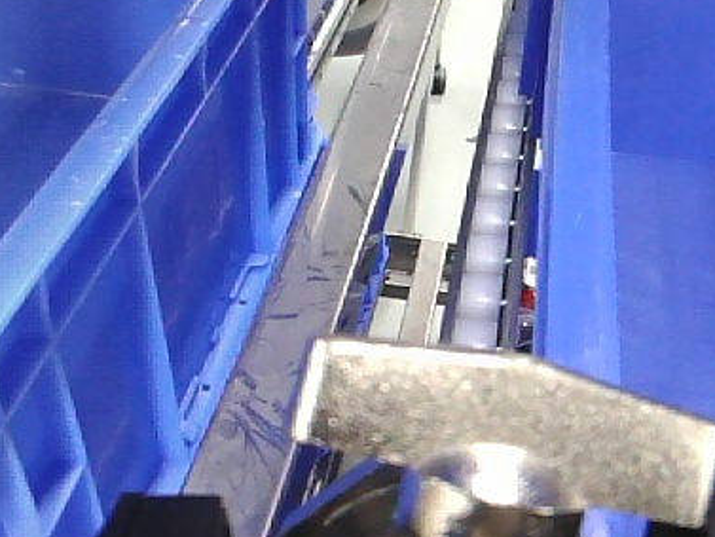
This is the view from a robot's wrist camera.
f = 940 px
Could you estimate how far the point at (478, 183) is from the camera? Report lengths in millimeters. Looks like 586 millimeters.
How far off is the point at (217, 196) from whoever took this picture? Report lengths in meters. It's about 0.406 meters away.
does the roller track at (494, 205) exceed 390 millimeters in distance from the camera Yes
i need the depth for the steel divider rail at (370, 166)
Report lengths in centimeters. The steel divider rail at (370, 166) sits about 53.7 centimeters away.
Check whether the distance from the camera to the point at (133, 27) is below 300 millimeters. No
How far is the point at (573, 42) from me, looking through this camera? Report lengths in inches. I'd say 11.7 inches.
